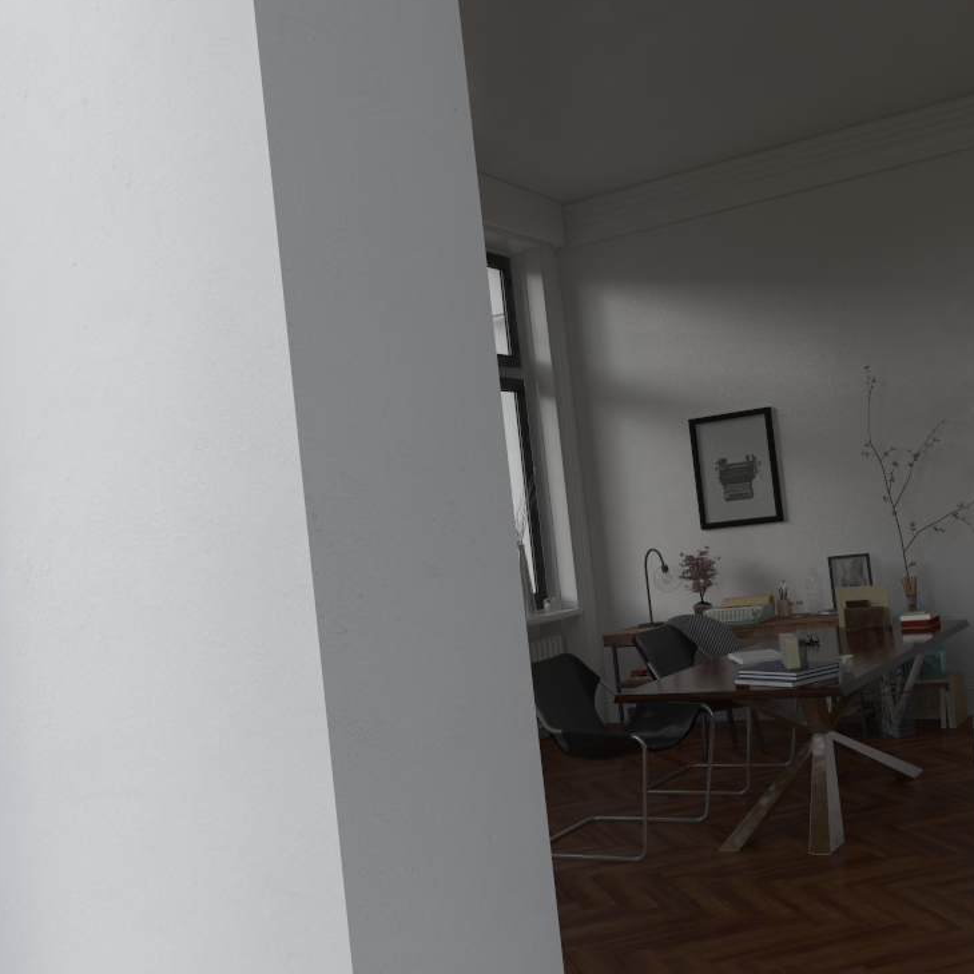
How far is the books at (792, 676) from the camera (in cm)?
493.0
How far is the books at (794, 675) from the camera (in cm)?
493.2
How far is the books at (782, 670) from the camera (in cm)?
493.3
